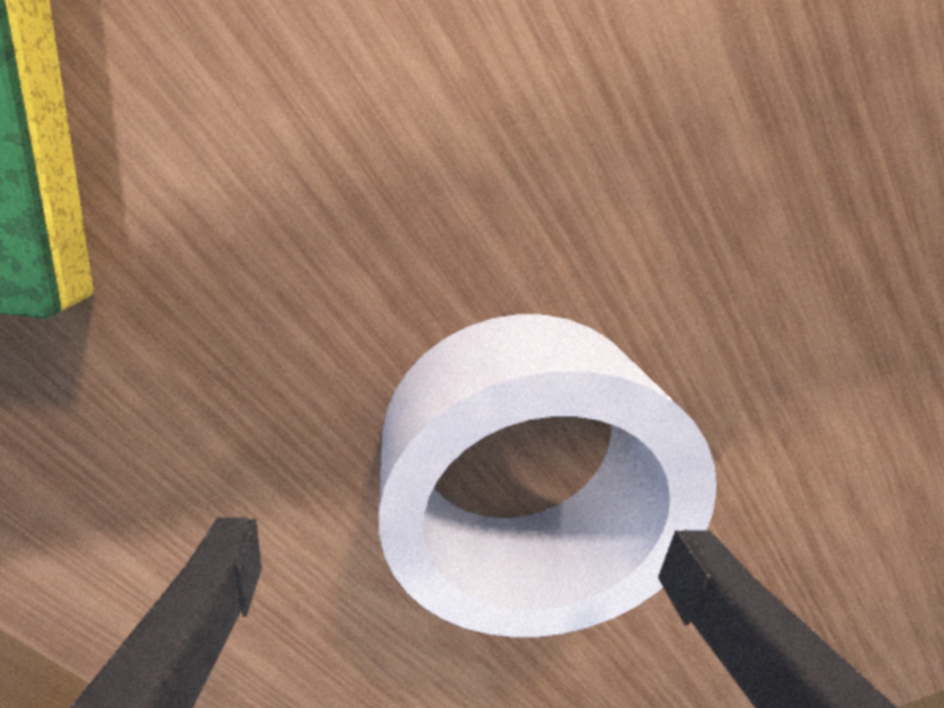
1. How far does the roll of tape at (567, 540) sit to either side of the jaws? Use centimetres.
Around 4.8 cm to the right.
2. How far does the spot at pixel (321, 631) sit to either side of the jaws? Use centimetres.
Around 5.5 cm to the left.
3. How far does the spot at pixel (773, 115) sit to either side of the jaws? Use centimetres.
Around 9.5 cm to the right.
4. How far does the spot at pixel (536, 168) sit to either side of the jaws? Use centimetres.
Around 2.6 cm to the right.
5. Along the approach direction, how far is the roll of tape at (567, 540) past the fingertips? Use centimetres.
5.3 cm forward.
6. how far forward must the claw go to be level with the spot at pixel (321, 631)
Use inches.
The spot at pixel (321, 631) is 2.8 in ahead.
